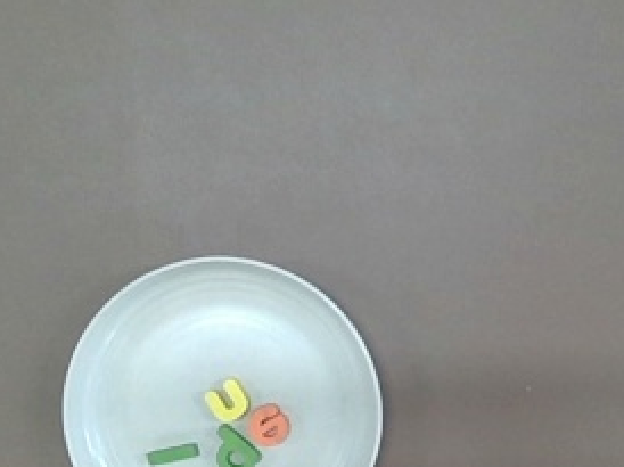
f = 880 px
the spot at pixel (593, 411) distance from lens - 55cm
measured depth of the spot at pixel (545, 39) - 55cm
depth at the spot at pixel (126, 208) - 57cm
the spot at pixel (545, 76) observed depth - 55cm
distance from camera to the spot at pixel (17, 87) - 57cm
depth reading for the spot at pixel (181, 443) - 56cm
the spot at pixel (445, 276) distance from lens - 56cm
